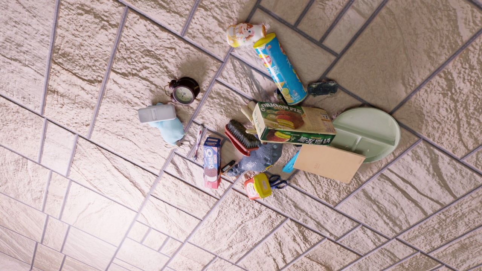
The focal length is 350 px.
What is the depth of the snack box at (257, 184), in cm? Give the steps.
Edges: (246, 191), (269, 183)
True span ~ 9.5 cm
Span in pixels = sqrt((269 - 246)**2 + (191 - 183)**2) = 24 px
Depth = focal length * true span / span in pixels = 350 * 9.5 / 24 = 138.5 cm
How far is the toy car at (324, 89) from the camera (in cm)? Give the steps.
Edges: (307, 90), (338, 86)
True span ~ 9.4 cm
Span in pixels = sqrt((338 - 307)**2 + (90 - 86)**2) = 31 px
Depth = focal length * true span / span in pixels = 350 * 9.4 / 31 = 106.1 cm
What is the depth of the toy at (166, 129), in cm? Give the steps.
Edges: (152, 122), (174, 145)
True span ~ 11.8 cm
Span in pixels = sqrt((174 - 152)**2 + (145 - 122)**2) = 32 px
Depth = focal length * true span / span in pixels = 350 * 11.8 / 32 = 129.1 cm
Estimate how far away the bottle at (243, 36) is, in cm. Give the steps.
Edges: (226, 37), (266, 30)
True span ~ 11.3 cm
Span in pixels = sqrt((266 - 226)**2 + (37 - 30)**2) = 41 px
Depth = focal length * true span / span in pixels = 350 * 11.3 / 41 = 96.5 cm
